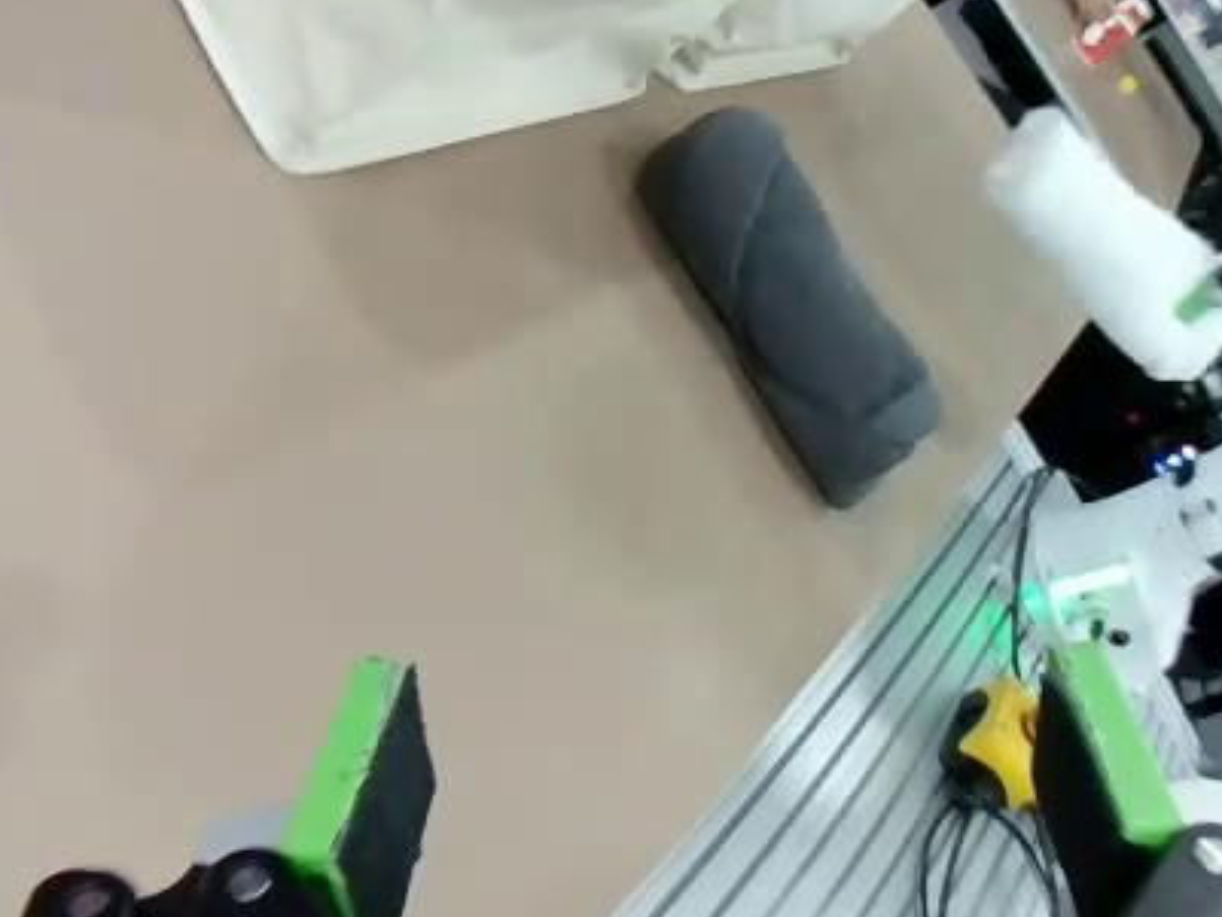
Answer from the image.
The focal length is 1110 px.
the dark grey towel @ x=845, y=385_width	7.2 cm
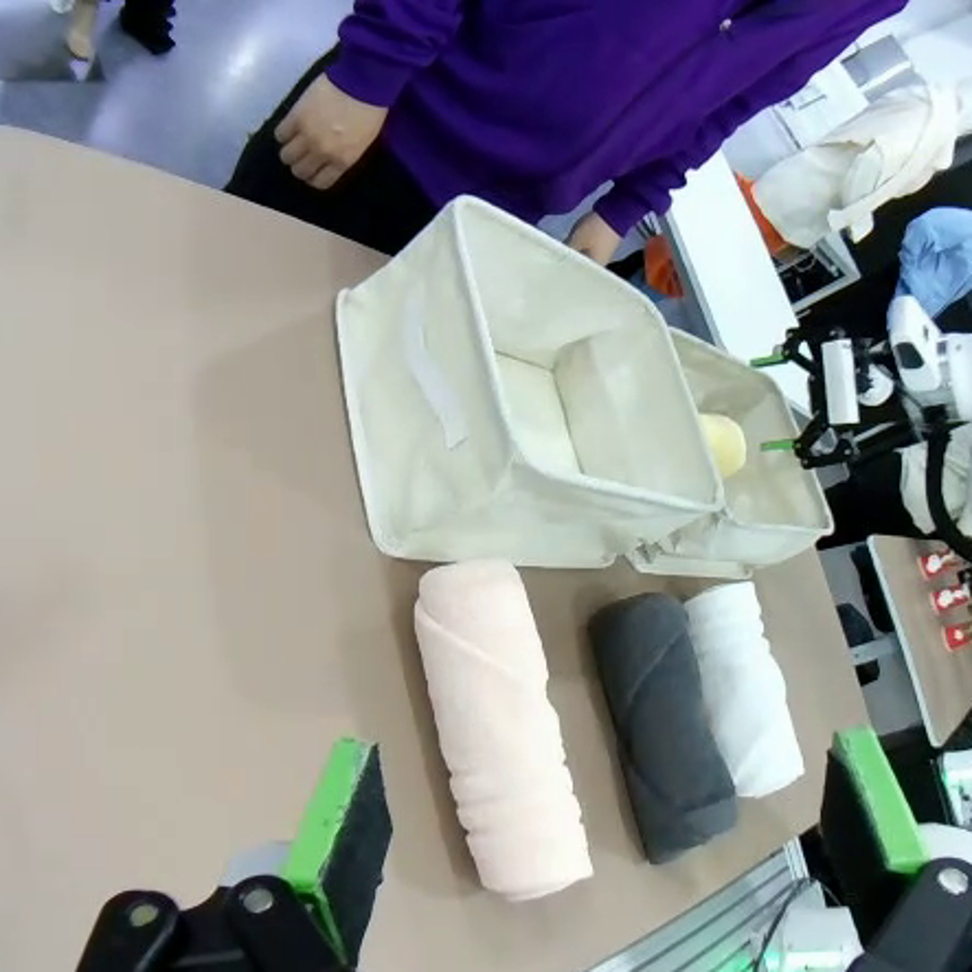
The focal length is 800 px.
the pale pink towel @ x=477, y=633_width	7.4 cm
